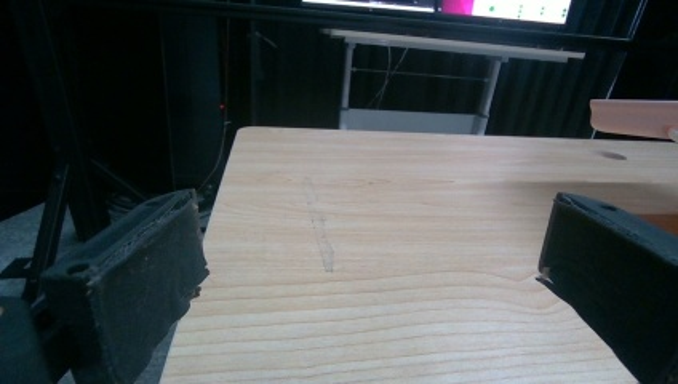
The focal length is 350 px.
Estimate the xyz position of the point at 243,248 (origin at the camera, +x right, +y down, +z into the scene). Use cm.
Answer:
(-6.3, 3.7, 22.9)

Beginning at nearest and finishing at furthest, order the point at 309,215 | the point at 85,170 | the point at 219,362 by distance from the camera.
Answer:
the point at 219,362 → the point at 309,215 → the point at 85,170

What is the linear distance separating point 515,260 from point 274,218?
178 mm

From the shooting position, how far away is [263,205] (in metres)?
0.28

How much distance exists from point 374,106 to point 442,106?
25.4cm

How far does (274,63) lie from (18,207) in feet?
2.96

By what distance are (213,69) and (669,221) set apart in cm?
113.3

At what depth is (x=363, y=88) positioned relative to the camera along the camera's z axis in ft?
3.98

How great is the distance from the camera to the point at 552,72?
1265 mm

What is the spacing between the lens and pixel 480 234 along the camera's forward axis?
0.27 metres

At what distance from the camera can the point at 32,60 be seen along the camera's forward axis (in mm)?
588

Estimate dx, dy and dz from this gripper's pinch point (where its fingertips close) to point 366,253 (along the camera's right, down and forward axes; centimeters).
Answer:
(0.9, 3.4, 12.3)

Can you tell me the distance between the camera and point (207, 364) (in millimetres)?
151

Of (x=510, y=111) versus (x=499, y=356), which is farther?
(x=510, y=111)

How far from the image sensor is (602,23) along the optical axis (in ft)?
4.11

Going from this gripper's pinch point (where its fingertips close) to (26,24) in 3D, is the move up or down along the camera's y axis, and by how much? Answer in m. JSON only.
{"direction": "up", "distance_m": 0.279}

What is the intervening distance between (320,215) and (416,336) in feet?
0.41

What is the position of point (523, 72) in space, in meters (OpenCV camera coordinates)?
(0.671, -0.435, 1.255)

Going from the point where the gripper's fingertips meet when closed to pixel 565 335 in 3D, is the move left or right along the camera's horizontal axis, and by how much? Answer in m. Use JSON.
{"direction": "right", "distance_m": 0.112}

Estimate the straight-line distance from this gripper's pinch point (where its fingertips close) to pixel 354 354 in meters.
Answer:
0.08

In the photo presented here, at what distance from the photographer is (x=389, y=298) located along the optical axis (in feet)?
0.65

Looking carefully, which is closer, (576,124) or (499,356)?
(499,356)

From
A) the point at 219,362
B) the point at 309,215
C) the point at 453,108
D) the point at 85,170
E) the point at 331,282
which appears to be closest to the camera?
the point at 219,362

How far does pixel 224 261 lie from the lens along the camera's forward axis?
217 millimetres

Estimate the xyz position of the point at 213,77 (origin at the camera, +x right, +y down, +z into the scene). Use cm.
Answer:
(-40.4, -36.9, 111.2)

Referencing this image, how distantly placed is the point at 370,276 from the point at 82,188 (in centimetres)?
76.8

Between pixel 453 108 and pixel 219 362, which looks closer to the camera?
pixel 219 362
